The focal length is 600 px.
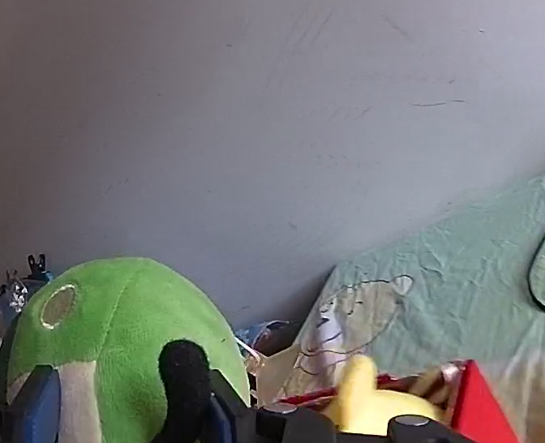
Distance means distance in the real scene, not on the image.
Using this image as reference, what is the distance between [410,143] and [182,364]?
0.609 metres

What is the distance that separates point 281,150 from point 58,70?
1.139 feet

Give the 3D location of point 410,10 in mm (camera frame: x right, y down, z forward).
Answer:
(152, -216, 597)

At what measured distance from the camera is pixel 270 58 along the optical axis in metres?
0.694

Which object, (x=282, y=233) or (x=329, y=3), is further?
(x=282, y=233)

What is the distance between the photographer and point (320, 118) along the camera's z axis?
71.8 cm

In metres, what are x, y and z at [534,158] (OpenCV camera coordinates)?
(0.300, -0.069, 0.636)

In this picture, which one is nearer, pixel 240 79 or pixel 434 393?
pixel 434 393

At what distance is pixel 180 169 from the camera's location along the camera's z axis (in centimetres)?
85.3

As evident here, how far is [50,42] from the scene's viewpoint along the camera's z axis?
0.794 m

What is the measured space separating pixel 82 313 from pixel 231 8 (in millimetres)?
592

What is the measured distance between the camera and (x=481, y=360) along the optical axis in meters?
0.475

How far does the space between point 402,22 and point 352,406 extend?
0.479 m

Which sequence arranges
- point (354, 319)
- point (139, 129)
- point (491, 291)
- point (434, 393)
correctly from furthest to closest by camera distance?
point (139, 129) → point (354, 319) → point (491, 291) → point (434, 393)

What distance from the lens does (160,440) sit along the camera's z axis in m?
0.122

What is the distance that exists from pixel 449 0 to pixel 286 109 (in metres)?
0.245

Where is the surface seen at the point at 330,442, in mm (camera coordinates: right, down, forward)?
(10, 32, 86)

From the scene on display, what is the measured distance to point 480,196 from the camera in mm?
689

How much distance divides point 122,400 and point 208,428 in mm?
26

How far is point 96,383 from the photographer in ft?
0.421

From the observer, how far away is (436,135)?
0.673 metres

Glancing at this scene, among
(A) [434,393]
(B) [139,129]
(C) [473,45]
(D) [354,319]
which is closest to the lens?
(A) [434,393]

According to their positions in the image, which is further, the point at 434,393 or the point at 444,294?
the point at 444,294
